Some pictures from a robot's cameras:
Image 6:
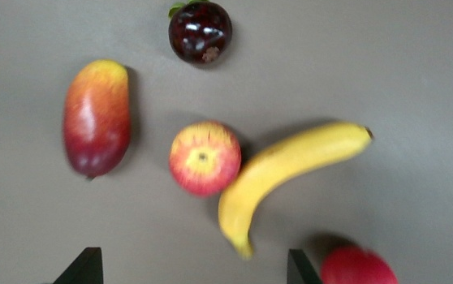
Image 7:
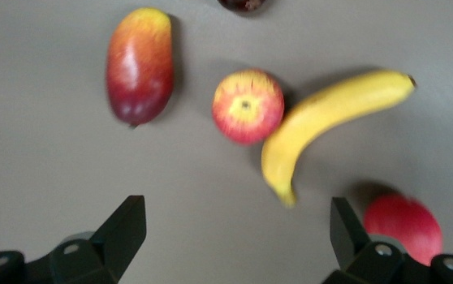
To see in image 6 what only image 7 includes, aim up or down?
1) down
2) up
1)

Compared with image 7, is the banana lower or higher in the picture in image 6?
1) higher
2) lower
2)

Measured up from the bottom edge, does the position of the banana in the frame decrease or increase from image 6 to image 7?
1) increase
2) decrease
1)

